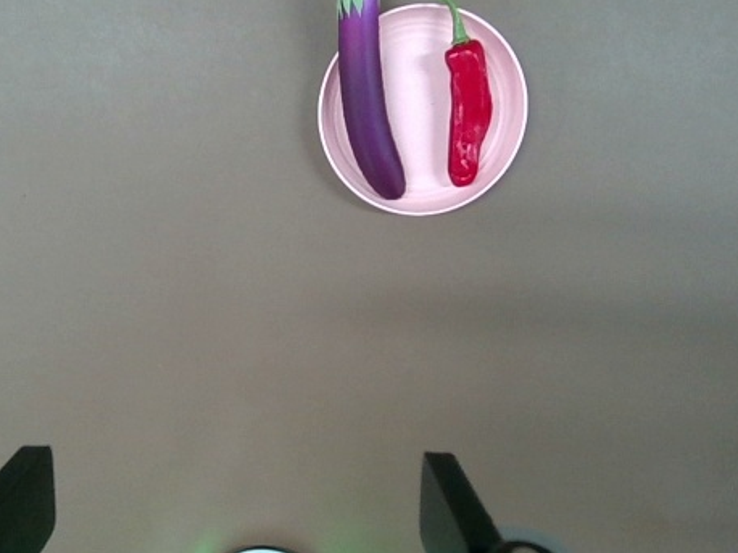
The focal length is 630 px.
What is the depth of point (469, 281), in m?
0.655
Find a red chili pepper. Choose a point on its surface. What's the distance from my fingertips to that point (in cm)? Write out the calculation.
Where the fingertips would meet: pixel (238, 488), depth ≈ 16.4 cm
Red chili pepper: pixel (468, 60), depth ≈ 56.8 cm
Forward = object depth - fingertip depth = 56.8 - 16.4 = 40.4 cm
Right of the fingertips ≈ 18.4 cm
Down from the fingertips ≈ -23.7 cm
Total distance = sqrt(forward^2 + right^2 + down^2) = sqrt(40.4^2 + 18.4^2 + (-23.7)^2) = 50.3 cm
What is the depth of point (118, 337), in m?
0.690
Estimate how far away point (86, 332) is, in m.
0.691
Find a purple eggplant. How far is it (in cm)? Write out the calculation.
Location: (366, 123)
Edge pixels: (338, 64), (380, 58)
Span in the image = sqrt((380 - 338)^2 + (64 - 58)^2) = 42 px
Real span ≈ 3.7 cm
Distance from the camera = focal length * real span / span in the image = 630 * 3.7 / 42 = 55.5 cm
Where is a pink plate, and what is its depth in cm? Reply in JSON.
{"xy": [413, 31], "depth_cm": 59.4}
